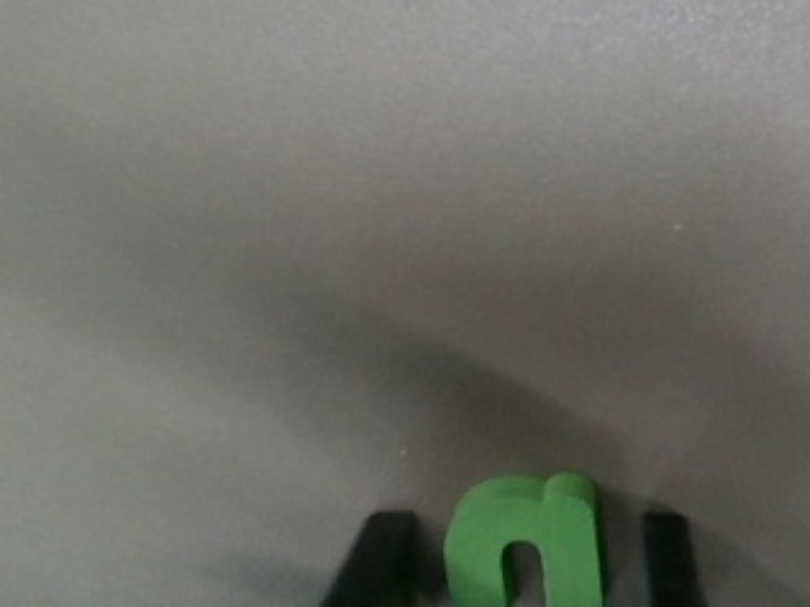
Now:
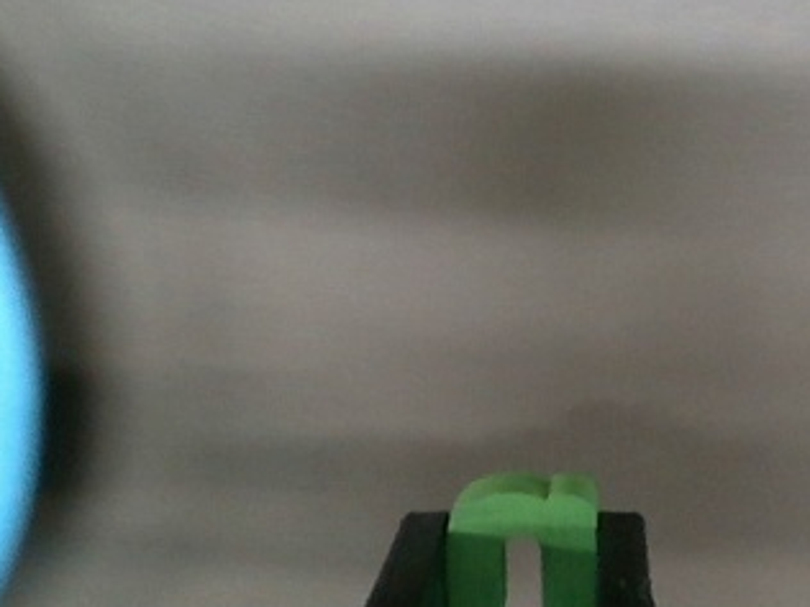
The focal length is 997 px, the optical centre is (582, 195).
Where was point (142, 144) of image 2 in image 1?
out of view
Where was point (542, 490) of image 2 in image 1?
moved
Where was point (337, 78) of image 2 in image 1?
out of view
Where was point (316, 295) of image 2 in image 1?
out of view
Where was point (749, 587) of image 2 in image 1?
out of view
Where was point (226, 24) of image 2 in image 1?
out of view
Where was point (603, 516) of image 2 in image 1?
on the gripper
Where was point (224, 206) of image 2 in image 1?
out of view
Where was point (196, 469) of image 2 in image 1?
out of view
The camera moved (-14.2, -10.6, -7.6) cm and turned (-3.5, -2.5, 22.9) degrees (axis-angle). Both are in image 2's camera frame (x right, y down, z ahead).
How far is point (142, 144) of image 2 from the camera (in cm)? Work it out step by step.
Same point in image 1: out of view, so can't triangulate
Estimated depth ≈ 19.3 cm
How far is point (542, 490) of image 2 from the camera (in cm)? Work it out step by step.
Same point in image 1: it moved, so can't triangulate
Estimated depth ≈ 15.3 cm
